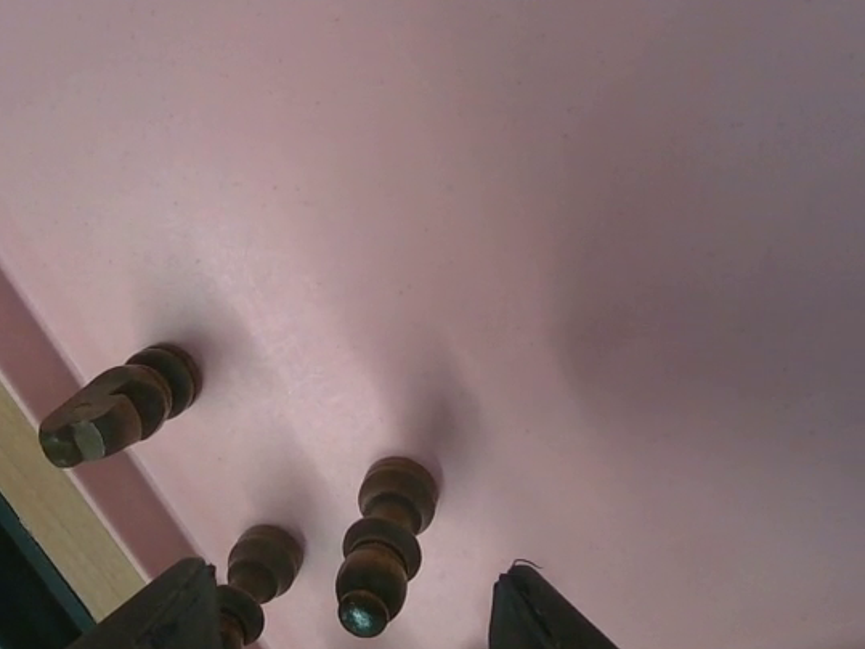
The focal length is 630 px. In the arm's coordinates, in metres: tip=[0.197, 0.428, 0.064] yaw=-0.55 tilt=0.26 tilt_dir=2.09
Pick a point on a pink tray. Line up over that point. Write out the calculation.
Pink tray: pixel (530, 241)
Where the gripper would land: (384, 532)
Gap right in the picture ≈ 0.021 m
Gap up in the picture ≈ 0.048 m
Picture right, in the arm's axes = (cos(yaw), sin(yaw)) = (cos(-0.55), sin(-0.55)) = (0.853, -0.523)
Picture up, in the arm's axes = (-sin(yaw), cos(yaw)) = (0.523, 0.853)
Move = gap right · picture right + gap up · picture up = 0.021 · (0.853, -0.523) + 0.048 · (0.523, 0.853) = (0.043, 0.030) m
New position = tip + move = (0.197, 0.428) + (0.043, 0.030) = (0.240, 0.458) m
Distance to move = √(0.043² + 0.030²) = 0.052 m
Lined up before moving (within 0.02 m)? 0.052 ≥ 0.02, so no
